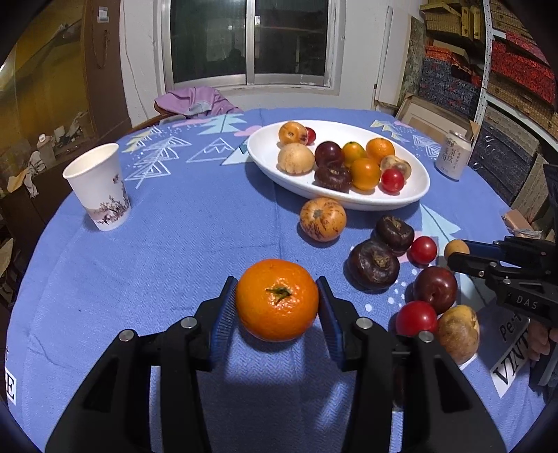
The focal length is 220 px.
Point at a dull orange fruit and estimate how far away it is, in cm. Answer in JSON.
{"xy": [276, 291], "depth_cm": 9.8}
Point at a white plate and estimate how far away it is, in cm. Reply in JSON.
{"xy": [262, 142], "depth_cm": 29.5}
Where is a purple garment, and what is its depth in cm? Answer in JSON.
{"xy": [202, 101], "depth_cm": 85.2}
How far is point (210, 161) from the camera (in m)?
0.303
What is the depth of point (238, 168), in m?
0.285
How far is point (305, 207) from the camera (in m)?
0.186
